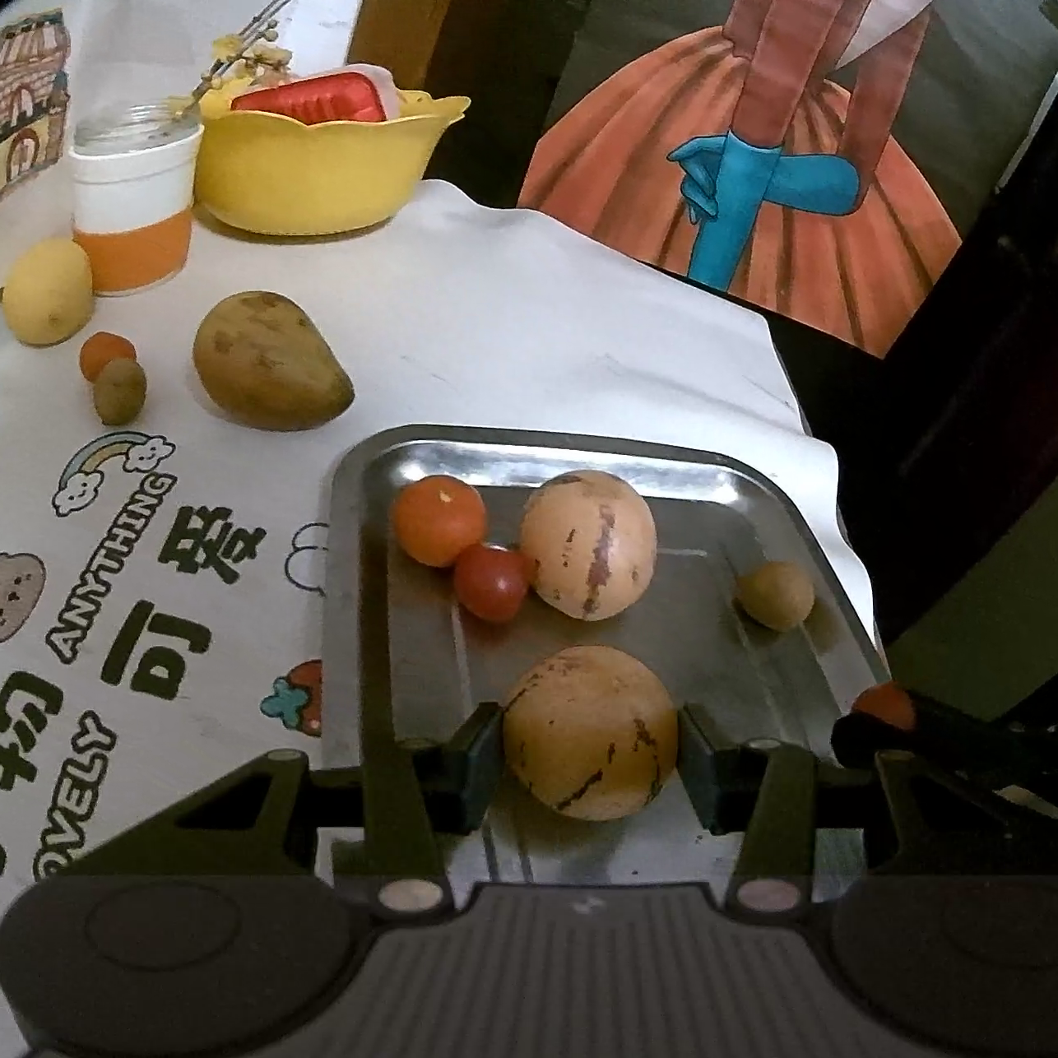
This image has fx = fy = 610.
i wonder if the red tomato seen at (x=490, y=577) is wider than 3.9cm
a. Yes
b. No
b. No
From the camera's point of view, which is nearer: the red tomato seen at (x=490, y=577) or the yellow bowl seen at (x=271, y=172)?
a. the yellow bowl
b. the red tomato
b. the red tomato
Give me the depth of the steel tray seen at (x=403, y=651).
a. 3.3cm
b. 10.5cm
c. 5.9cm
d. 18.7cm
d. 18.7cm
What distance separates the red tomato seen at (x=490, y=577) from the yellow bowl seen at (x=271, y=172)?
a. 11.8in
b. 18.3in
a. 11.8in
